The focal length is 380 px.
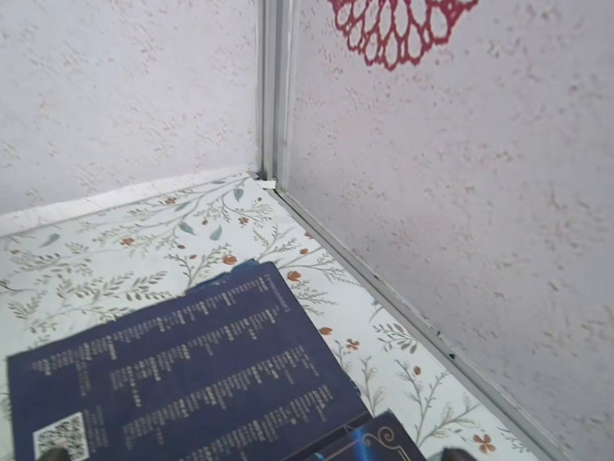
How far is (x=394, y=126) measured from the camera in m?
0.413

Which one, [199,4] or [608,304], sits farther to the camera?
[199,4]

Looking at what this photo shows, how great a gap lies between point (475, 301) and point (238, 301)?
0.237 metres

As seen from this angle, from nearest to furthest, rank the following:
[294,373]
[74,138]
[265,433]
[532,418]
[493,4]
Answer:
[265,433]
[294,373]
[493,4]
[532,418]
[74,138]

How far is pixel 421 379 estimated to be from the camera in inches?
12.58

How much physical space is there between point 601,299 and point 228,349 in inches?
10.53

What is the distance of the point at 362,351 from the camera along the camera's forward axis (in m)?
0.336

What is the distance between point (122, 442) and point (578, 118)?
0.348 m

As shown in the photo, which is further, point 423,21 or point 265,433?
point 423,21

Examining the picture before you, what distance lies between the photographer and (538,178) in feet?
1.026

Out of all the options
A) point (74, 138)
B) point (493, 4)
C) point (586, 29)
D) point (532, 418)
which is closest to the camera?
point (586, 29)

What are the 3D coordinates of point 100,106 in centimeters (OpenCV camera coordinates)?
(-26.3, -14.6, 45.7)

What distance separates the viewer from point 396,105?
406 millimetres

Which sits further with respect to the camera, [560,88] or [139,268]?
[139,268]

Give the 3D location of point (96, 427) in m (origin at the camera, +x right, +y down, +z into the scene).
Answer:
(-0.122, 0.106, 0.196)

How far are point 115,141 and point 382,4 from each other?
0.354 m

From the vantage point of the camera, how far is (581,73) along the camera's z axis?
0.911 ft

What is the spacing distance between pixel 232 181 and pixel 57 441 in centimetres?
40.8

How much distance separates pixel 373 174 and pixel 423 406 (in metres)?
0.244

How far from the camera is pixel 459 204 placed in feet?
1.223

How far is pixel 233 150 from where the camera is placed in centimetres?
59.5

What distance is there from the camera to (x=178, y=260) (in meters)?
0.409

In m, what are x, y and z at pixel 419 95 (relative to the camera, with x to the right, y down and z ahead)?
(0.102, -0.117, 0.382)
